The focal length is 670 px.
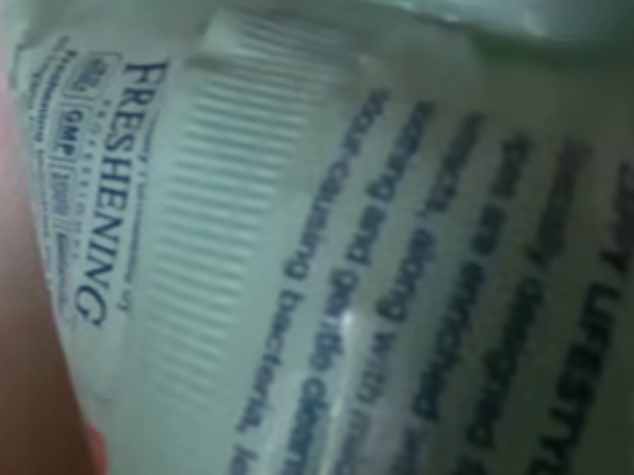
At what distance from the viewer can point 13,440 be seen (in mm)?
123

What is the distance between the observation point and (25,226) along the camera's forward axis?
10.8cm

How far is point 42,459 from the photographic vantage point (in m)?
0.12

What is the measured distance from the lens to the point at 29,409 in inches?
4.75

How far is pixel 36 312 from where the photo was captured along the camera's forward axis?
114 millimetres

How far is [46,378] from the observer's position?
11.9cm

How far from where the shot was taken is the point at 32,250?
11.0cm

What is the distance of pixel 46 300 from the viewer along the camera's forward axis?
0.371ft

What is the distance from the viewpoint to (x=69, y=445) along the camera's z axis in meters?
0.12
